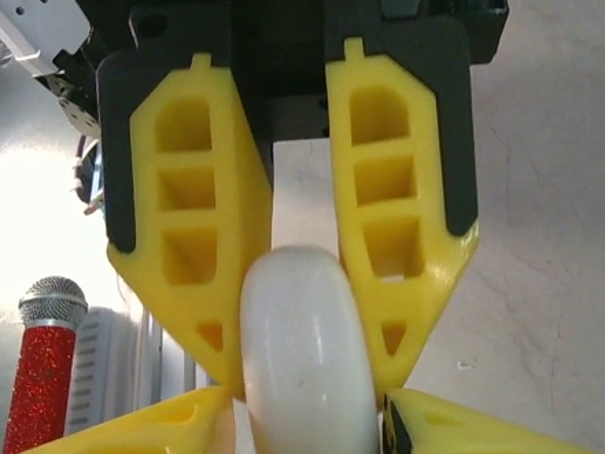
The surface at (238, 168) is at a depth of 9.7 cm.
The surface at (65, 130) sits 59.2 cm from the camera.
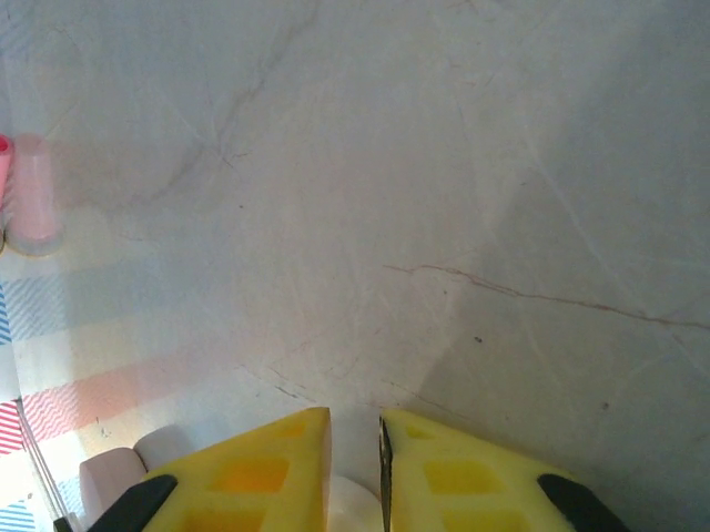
The surface at (414, 212) is at a depth of 8.2 cm.
The earbud located at (354, 507) sits 10.9 cm from the camera.
